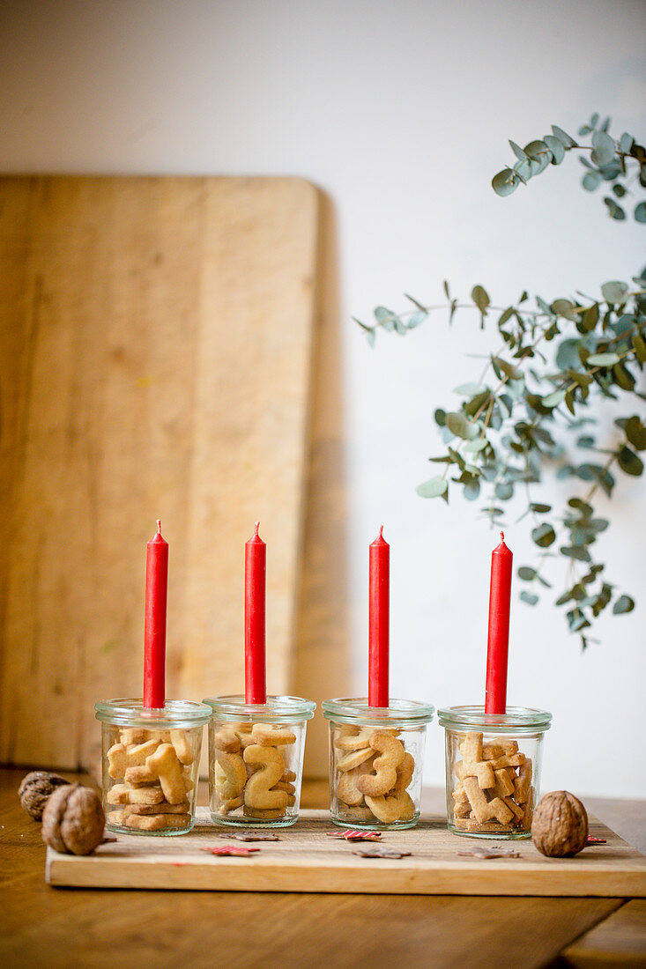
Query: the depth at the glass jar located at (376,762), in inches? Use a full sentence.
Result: The glass jar located at (376,762) lies at roughly 35.4 in from the camera.
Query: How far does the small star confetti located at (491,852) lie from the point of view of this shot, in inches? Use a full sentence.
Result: From where the picture was taken, the small star confetti located at (491,852) is about 34.1 in away.
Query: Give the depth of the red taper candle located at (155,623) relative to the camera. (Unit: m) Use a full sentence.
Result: The red taper candle located at (155,623) appears at a camera distance of 0.900 m.
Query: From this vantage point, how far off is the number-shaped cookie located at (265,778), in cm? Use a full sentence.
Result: The depth of the number-shaped cookie located at (265,778) is 90.0 cm.
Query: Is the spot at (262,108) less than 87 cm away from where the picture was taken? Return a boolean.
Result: false
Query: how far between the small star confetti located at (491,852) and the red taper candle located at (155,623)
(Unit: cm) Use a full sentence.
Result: The actual distance between the small star confetti located at (491,852) and the red taper candle located at (155,623) is close to 25.4 cm.
